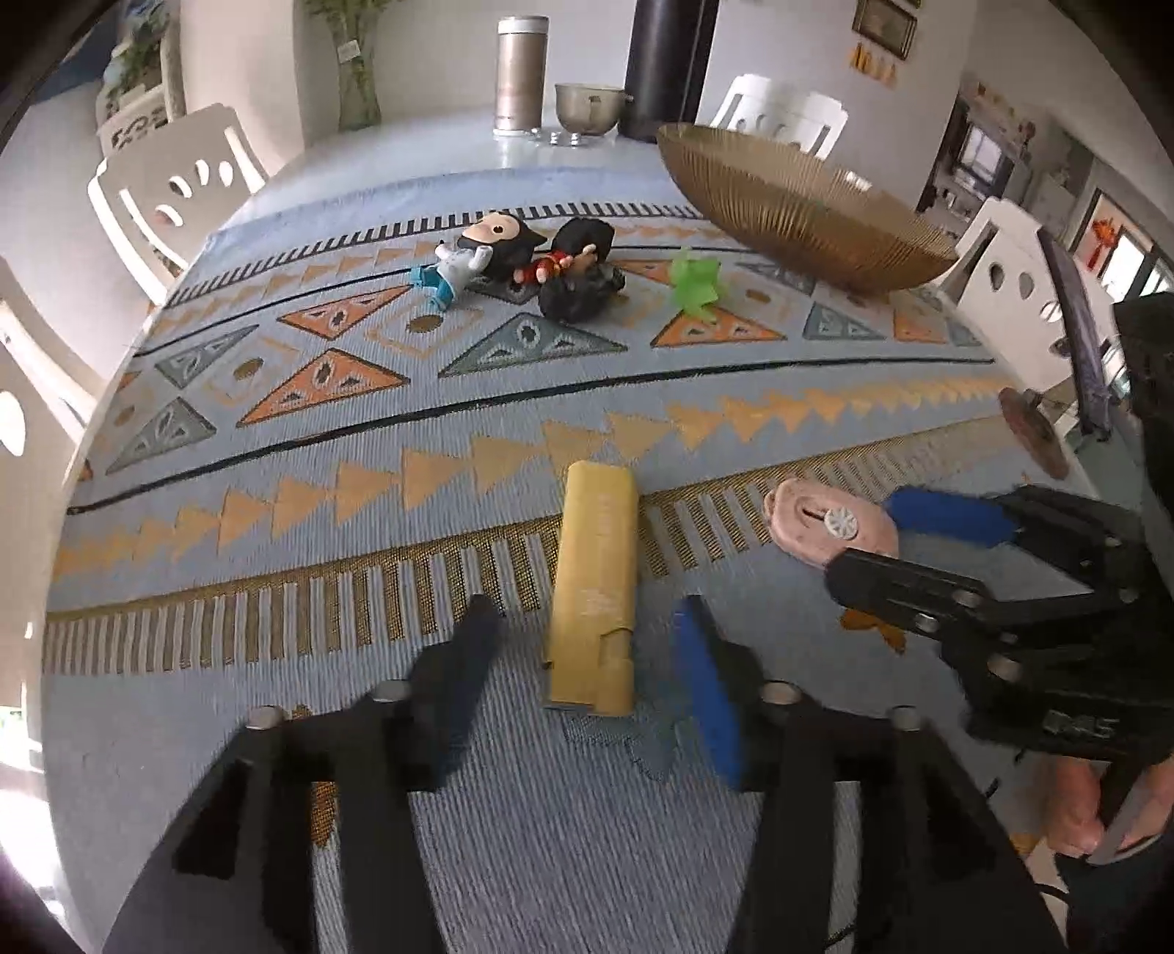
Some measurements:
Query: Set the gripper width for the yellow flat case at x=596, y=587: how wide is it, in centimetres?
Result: About 2.3 centimetres, judging by the image.
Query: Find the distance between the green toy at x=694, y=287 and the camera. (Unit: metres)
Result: It's 0.216 metres away.
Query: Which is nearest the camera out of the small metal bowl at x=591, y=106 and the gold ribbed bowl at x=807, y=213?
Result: That's the gold ribbed bowl.
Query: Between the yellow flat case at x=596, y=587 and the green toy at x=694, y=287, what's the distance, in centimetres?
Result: Approximately 17.3 centimetres.
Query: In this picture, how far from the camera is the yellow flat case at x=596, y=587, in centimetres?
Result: I'd say 12.2 centimetres.
